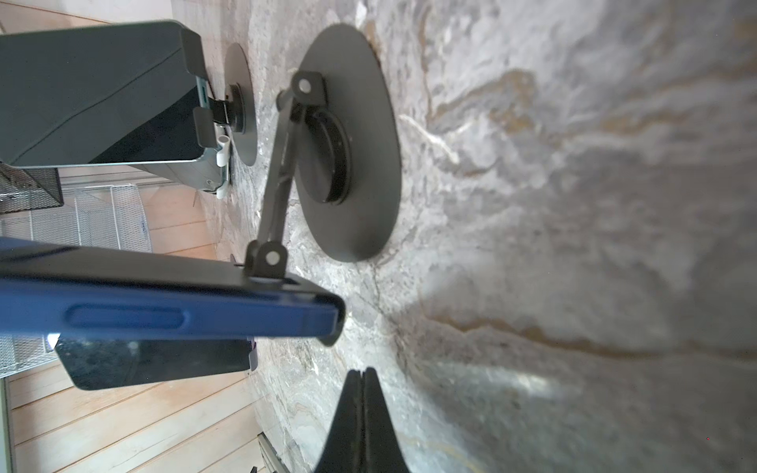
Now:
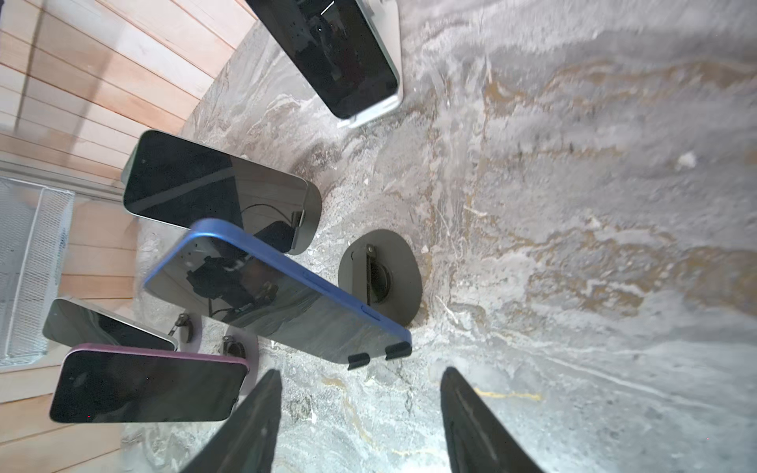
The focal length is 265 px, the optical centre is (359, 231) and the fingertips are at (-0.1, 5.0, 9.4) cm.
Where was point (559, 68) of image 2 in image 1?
out of view
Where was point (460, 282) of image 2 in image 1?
[444, 43]
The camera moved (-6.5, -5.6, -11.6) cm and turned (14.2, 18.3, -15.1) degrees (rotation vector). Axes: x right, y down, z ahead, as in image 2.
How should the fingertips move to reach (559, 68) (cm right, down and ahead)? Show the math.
Match in image 1: out of view, so can't triangulate
Estimated depth ≈ 17.0 cm
Right of the camera ≈ 12.9 cm
Down from the camera ≈ -9.8 cm
From the fingertips = (right, down, depth) − fingertips = (12.9, -9.8, 17.0) − (-0.1, 5.0, 9.4) = (13.0, -14.8, 7.6) cm
Between the fingers? no
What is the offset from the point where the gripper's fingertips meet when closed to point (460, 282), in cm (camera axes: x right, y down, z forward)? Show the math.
Match in image 1: (444, 43)
Lens distortion: small
Without the rotation = (444, 43) rotated by (-14.2, -18.3, 15.1) degrees = (382, 149)
Disparity in y = 149 − 282 = -133 px
Pixels from centre = 149 − 231 = -82 px
Depth = (focal length × move down − pixels from centre × move ahead) ÷ disparity = (265 × (-5.6) − (-82) × (-11.6)) ÷ (-133) = (-1484 − 951.2) ÷ (-133) = -2435.2 ÷ (-133) = 18.3 cm
Right of the camera ≈ 7.0 cm
Down from the camera ≈ 3.3 cm
From the fingertips = (right, down, depth) − fingertips = (7.0, 3.3, 18.3) − (-0.1, 5.0, 9.4) = (7.1, -1.7, 8.9) cm
Between the fingers? no
